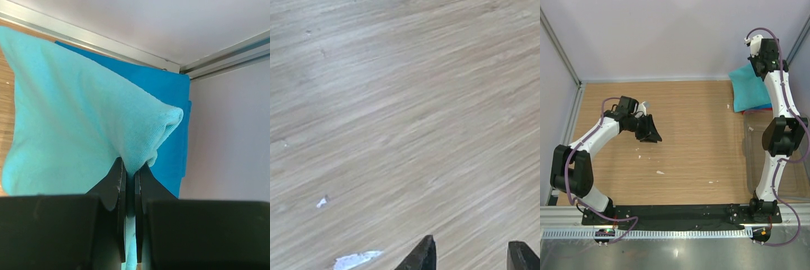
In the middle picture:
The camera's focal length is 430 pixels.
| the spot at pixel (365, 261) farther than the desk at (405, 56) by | 3.8 cm |
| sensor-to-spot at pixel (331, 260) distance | 27.0 cm |
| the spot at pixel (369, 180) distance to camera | 26.5 cm |
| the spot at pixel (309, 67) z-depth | 22.1 cm |
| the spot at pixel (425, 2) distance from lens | 24.4 cm |
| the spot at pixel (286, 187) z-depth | 23.6 cm |
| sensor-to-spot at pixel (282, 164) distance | 23.0 cm |
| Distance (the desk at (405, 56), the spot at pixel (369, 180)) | 7.6 cm |
